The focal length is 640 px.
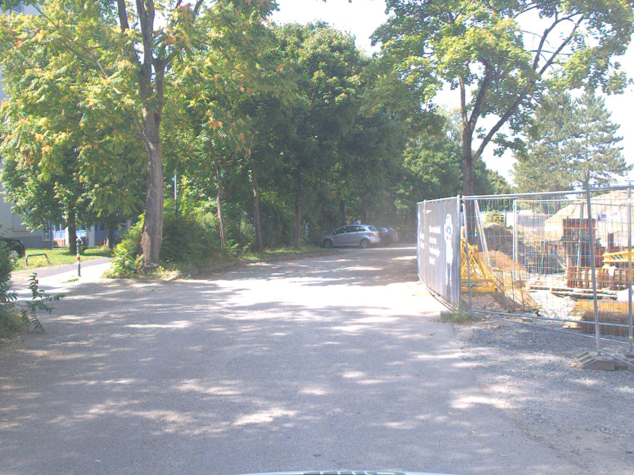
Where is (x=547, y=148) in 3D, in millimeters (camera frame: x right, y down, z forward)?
(27271, -10009, 75386)

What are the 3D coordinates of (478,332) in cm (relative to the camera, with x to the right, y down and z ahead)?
(235, 133, 933)

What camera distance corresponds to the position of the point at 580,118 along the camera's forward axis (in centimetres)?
7299

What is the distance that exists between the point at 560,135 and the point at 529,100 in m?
60.8

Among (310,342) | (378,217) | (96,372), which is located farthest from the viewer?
(378,217)

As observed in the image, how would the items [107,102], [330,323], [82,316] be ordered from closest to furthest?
[330,323]
[82,316]
[107,102]

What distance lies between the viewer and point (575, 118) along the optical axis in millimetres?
73832

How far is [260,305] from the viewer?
41.1 feet

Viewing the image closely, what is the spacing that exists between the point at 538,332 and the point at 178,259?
1286cm

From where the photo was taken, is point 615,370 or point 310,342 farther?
point 310,342

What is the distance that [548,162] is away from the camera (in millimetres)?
75678

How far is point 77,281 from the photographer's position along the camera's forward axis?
17.2 meters

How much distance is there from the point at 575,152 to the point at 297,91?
197 feet

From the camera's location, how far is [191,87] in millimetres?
20386

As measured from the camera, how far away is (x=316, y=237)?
156 feet

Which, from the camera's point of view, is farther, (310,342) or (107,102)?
(107,102)

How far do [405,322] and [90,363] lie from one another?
16.4 ft

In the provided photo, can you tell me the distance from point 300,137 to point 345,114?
7.43 feet

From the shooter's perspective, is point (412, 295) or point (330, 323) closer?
point (330, 323)

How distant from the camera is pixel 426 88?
17.7 meters

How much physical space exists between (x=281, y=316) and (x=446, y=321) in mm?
2795

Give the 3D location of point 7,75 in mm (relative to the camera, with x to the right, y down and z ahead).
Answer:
(-8455, -4228, 17517)

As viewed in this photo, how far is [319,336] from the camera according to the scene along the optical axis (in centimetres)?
900
